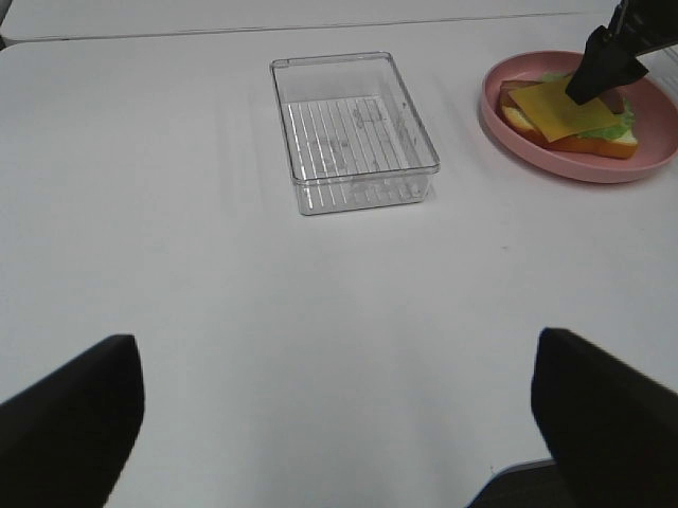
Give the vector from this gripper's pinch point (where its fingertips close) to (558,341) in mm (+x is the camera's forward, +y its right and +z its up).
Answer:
(-11, 46, 9)

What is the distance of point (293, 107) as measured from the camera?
0.590 metres

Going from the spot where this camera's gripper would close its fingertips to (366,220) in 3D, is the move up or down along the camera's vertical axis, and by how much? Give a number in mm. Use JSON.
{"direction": "up", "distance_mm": 41}

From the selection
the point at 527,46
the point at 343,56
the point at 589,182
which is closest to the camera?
the point at 589,182

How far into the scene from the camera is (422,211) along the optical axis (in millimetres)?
495

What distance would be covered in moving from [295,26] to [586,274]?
48.1cm

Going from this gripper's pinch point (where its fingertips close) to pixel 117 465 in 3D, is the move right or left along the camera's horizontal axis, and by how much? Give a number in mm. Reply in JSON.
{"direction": "left", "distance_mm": 45}

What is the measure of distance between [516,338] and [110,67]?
53.7cm

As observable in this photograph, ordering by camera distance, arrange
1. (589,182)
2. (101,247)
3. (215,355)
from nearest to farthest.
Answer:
(215,355), (101,247), (589,182)

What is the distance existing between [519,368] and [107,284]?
0.329m

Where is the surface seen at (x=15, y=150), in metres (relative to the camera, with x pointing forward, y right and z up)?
(0.524, -0.319, 0.080)

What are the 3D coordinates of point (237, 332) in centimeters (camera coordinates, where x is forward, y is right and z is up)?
(40.2, -7.6, -7.9)

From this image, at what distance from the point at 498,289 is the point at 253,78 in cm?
37.6

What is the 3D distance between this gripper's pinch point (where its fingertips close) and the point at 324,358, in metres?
0.278

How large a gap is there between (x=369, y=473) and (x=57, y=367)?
0.232m

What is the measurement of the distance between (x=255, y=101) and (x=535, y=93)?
0.308m

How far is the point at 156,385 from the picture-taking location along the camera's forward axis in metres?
0.373

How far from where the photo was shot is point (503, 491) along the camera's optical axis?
0.340m

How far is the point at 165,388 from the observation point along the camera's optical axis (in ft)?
1.219

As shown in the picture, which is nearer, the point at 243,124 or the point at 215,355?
the point at 215,355

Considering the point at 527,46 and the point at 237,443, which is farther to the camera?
the point at 527,46

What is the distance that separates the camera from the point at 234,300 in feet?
1.383

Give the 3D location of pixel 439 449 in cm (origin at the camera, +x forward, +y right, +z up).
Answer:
(35.2, 6.8, -14.6)

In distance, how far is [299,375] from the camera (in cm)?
38.2

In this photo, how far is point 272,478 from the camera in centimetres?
33.6

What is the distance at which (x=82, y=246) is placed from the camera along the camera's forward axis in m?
0.451

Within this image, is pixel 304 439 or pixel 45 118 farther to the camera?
pixel 45 118
